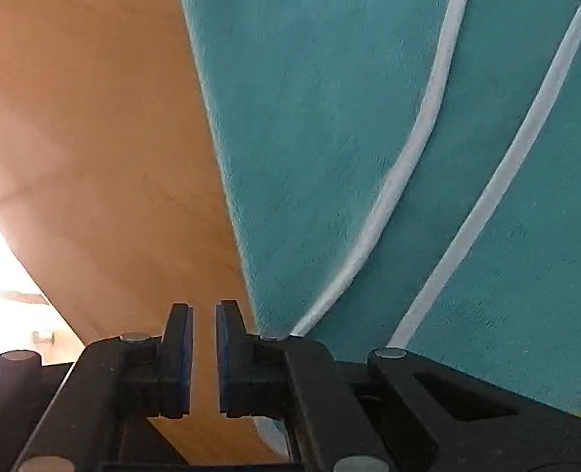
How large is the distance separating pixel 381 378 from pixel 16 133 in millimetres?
257

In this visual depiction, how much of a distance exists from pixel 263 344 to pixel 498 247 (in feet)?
0.224

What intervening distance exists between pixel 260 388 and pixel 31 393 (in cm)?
4.1

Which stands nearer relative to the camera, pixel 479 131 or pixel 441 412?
pixel 441 412

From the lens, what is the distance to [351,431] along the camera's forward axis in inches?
2.71

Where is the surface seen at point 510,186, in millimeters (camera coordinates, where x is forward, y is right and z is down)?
(131, 58, -12)

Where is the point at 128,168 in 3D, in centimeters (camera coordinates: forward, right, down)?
(21.3, -6.7, -2.8)

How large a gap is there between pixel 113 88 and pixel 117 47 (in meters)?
0.021

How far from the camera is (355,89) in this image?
156mm

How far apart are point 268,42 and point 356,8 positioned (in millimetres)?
34

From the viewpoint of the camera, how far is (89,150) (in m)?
0.228

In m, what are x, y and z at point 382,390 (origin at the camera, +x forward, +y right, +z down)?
(0.085, 0.016, 0.026)

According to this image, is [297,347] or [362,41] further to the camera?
[362,41]

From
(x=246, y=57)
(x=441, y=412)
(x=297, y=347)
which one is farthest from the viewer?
(x=246, y=57)

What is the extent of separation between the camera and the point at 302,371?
0.088 m

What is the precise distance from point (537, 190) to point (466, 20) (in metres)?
0.053

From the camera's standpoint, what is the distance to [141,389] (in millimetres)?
90

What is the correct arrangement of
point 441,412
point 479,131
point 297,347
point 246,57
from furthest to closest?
1. point 246,57
2. point 479,131
3. point 297,347
4. point 441,412

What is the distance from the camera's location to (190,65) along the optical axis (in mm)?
202

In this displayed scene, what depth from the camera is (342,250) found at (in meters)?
0.154

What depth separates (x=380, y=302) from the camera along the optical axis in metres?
0.148

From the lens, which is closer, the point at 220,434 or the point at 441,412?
the point at 441,412

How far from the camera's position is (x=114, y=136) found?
0.221 m
